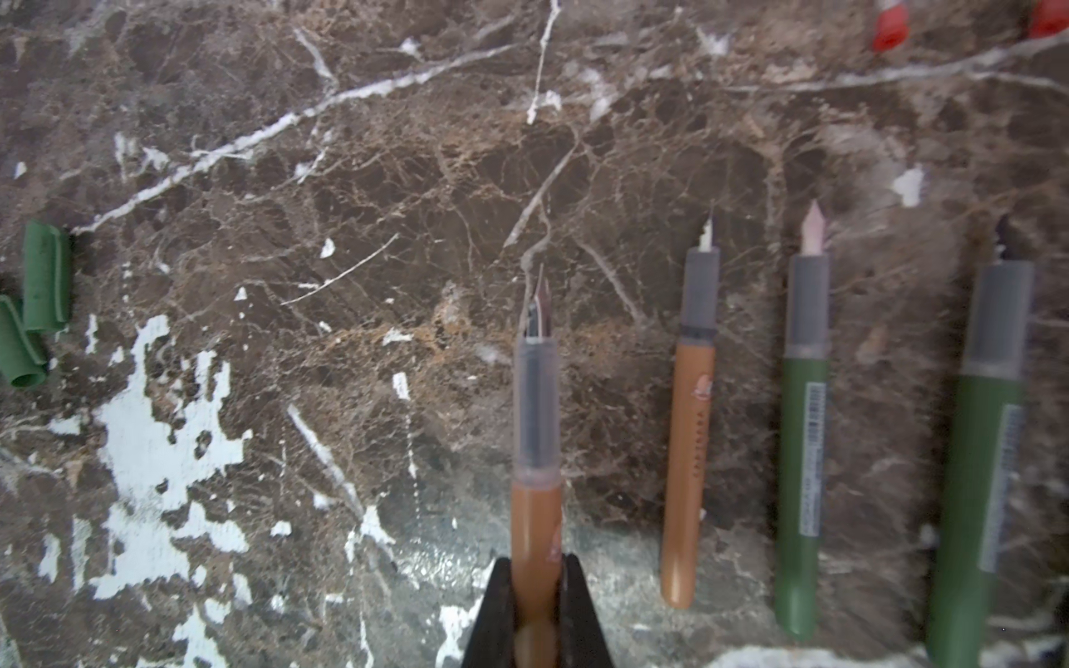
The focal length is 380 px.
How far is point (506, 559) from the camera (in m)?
0.086
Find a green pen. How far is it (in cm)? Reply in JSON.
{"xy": [810, 265], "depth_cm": 11.6}
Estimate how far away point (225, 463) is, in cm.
17.8
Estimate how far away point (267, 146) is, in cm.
18.0
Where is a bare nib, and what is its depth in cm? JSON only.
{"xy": [814, 224], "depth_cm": 11.6}
